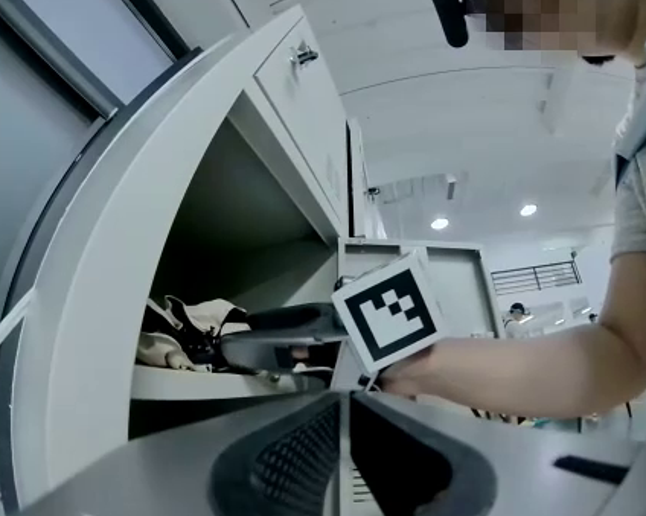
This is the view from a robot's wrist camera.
Work out how far the spot at pixel (253, 171) is from the camera's viewpoint. (Unit: m) Return JSON.
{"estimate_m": 0.27}
What's the length of the vector from the spot at pixel (470, 134) to the spot at pixel (271, 229), in m? Return JSON.
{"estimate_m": 2.11}
quick check: the spot at pixel (271, 229) or the spot at pixel (454, 396) closer to cam? Return JSON.
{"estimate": "spot at pixel (454, 396)"}
Estimate depth: the spot at pixel (348, 177). (Unit: m) Return JSON.
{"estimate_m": 0.50}
how far between the spot at pixel (381, 140) and the spot at pixel (454, 396)
(Unit: m) Return JSON.
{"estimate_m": 2.13}
What is the depth value of the spot at pixel (372, 105), in m? Return JSON.
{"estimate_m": 1.64}
Is it more than 4m from the camera to the spot at pixel (381, 140)? Return JSON.
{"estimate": false}
Give me the depth of the spot at pixel (470, 134). (Unit: m) Return JSON.
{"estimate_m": 1.65}
